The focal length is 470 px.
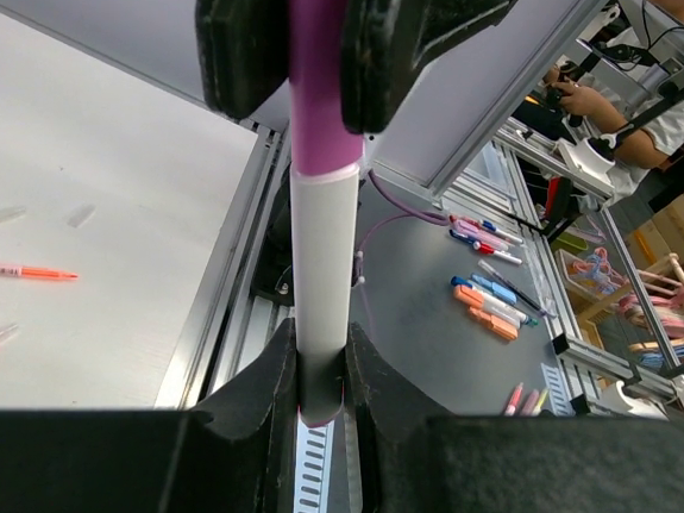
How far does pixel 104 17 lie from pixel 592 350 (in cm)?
94.3

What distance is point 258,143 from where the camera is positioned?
0.737 m

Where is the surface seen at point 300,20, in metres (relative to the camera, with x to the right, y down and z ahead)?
(-0.006, -0.032, 0.064)

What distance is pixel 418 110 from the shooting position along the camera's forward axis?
79.1 centimetres

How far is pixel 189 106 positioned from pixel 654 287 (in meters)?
2.199

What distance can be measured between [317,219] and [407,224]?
692 mm

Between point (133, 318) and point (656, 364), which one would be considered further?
point (656, 364)

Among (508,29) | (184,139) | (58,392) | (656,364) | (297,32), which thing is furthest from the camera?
(656,364)

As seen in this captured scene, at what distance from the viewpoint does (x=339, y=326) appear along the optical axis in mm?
115

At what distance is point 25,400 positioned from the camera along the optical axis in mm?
349

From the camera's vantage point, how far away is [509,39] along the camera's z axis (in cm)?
70.7

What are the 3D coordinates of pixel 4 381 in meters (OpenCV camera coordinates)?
(-0.265, 0.098, 0.351)

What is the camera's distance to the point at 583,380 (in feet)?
2.403

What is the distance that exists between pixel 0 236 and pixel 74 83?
0.281 m

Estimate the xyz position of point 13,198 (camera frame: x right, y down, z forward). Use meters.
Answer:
(-0.332, -0.059, 0.458)

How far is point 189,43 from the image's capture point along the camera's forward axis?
737mm

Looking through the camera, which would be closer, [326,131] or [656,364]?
[326,131]

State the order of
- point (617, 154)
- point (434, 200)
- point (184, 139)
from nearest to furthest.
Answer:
point (184, 139) < point (434, 200) < point (617, 154)

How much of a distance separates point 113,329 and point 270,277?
0.181 meters

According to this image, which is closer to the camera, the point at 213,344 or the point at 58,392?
the point at 58,392

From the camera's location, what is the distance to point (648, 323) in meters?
1.823

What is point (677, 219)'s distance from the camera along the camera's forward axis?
3.487 meters

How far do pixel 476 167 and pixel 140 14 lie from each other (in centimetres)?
72.3
